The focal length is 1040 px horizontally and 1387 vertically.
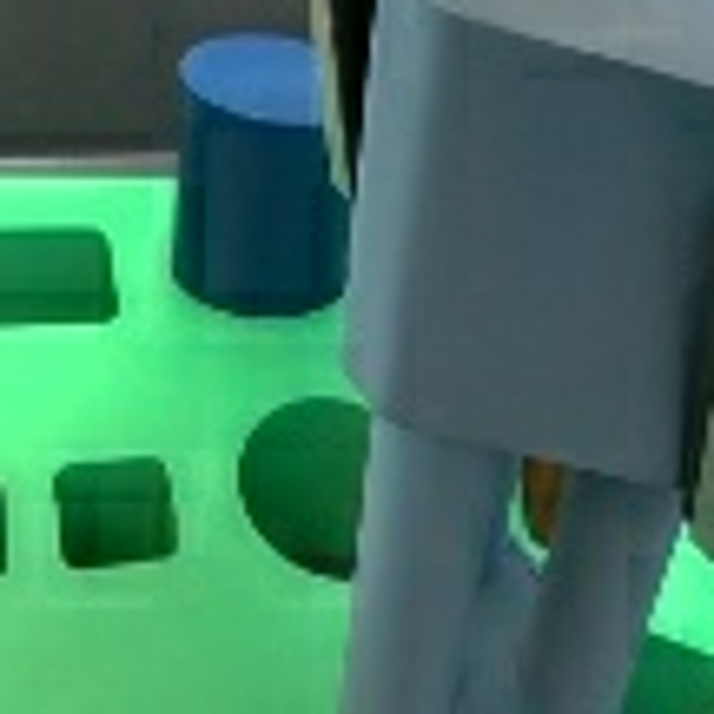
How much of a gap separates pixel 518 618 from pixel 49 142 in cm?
30.8

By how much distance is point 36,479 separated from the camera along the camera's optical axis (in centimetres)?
26.8

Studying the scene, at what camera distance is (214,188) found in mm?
301

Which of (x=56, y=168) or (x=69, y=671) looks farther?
(x=56, y=168)

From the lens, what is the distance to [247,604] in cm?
25.4

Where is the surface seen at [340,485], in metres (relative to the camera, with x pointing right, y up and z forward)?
(-0.004, -0.030, 0.319)

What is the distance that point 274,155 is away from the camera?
0.965ft

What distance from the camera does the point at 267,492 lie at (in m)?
0.308

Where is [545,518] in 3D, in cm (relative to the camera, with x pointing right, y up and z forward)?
(5.2, -3.3, 27.9)

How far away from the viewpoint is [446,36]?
11.4 centimetres

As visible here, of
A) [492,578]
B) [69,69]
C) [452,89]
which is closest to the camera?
[452,89]

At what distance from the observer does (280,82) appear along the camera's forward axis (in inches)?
11.93

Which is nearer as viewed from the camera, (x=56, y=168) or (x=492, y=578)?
(x=492, y=578)

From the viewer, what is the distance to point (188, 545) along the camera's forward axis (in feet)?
0.860

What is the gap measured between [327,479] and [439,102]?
20.6cm

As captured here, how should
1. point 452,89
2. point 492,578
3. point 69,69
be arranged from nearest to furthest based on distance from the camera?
1. point 452,89
2. point 492,578
3. point 69,69

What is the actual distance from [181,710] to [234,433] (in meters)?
0.071

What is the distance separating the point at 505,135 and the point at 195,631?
0.155m

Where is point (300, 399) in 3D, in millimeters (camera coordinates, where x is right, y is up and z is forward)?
(-15, -10, 302)

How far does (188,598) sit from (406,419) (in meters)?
0.128

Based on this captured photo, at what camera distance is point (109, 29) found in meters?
0.432

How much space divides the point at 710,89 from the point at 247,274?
8.37 inches
